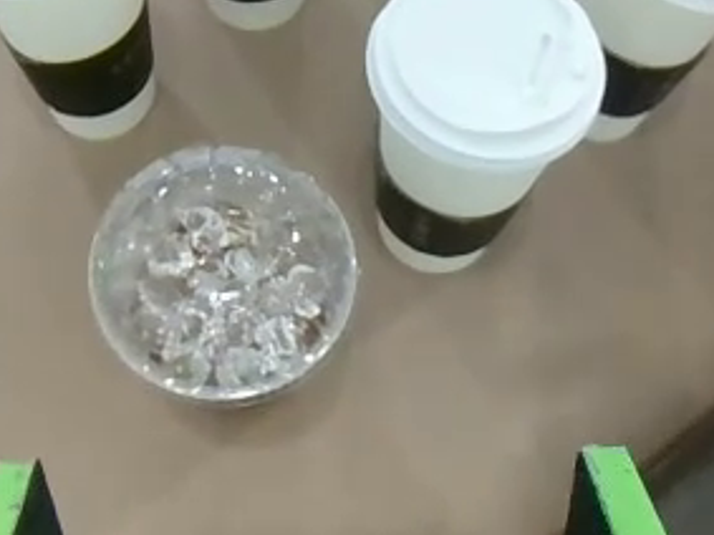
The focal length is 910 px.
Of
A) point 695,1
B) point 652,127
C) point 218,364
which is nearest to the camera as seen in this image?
point 218,364

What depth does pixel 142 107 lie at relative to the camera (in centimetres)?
48.5

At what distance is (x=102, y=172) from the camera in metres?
0.479

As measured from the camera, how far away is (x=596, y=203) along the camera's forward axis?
1.604 ft

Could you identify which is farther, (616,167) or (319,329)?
(616,167)

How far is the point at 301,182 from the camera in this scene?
319mm

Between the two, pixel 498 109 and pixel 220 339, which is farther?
pixel 498 109

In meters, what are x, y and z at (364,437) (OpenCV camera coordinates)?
(0.003, 0.083, 0.439)

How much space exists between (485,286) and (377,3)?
18.3cm

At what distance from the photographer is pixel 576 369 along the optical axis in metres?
0.456

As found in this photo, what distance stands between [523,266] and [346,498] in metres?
0.151

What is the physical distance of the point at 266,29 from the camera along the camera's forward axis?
51.5 cm

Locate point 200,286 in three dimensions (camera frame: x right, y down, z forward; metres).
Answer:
(-0.051, 0.007, 0.297)

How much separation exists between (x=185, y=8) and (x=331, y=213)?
0.847 feet

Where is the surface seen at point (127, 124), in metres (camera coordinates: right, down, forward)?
(-0.126, -0.076, 0.485)

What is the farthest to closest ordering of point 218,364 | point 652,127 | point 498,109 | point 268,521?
point 652,127
point 268,521
point 498,109
point 218,364

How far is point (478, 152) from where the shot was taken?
1.034ft

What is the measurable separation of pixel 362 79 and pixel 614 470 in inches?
16.23

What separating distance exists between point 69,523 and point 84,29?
0.757ft

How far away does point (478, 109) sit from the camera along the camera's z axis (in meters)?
0.312

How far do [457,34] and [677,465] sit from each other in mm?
245

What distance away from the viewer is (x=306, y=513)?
425 millimetres

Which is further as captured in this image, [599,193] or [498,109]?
[599,193]
